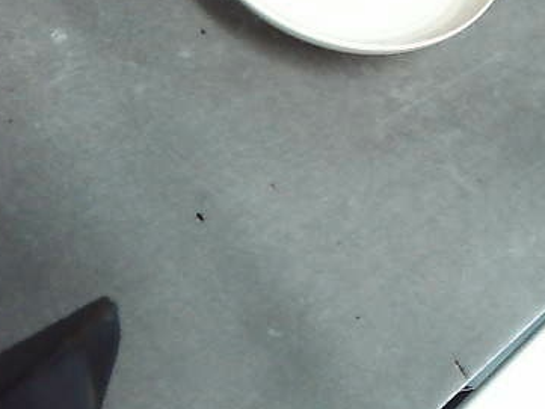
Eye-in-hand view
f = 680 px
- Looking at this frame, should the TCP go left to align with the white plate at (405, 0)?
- no
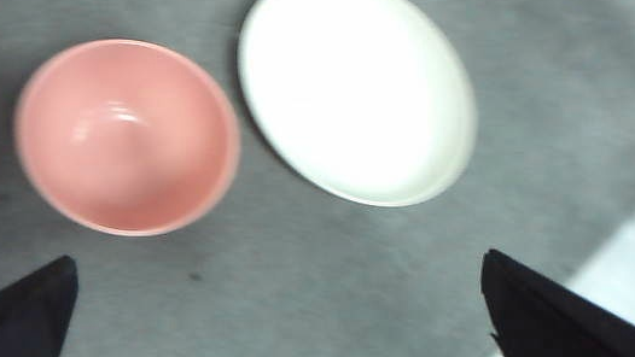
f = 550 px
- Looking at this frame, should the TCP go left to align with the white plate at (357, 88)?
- no
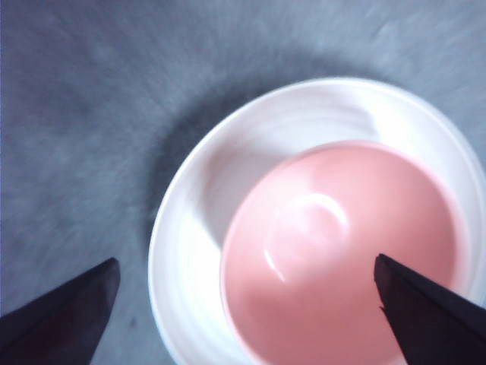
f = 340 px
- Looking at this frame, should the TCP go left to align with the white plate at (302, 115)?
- no
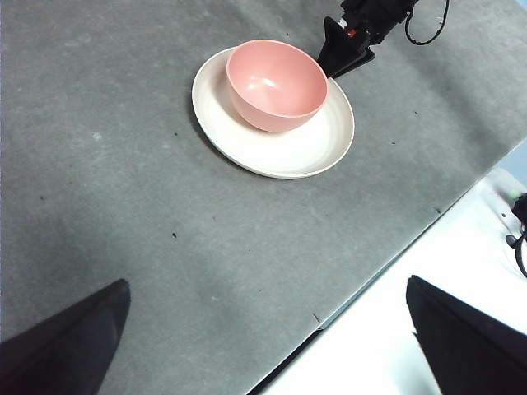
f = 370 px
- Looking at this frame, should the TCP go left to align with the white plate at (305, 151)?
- no
